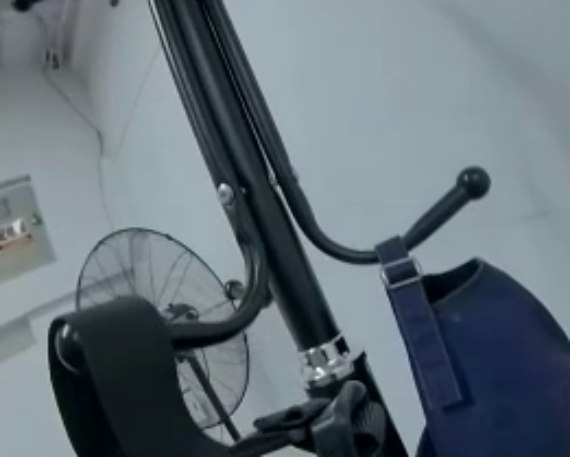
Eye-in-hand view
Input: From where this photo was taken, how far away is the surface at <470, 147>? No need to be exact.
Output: Roughly 62 cm.
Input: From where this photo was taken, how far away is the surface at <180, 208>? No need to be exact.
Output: Roughly 161 cm.
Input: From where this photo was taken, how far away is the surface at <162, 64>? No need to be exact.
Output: Roughly 150 cm.
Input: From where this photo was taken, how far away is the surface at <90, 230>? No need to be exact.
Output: Roughly 217 cm.
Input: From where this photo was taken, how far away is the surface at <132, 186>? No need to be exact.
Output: Roughly 198 cm.
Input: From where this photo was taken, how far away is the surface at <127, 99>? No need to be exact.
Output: Roughly 184 cm.
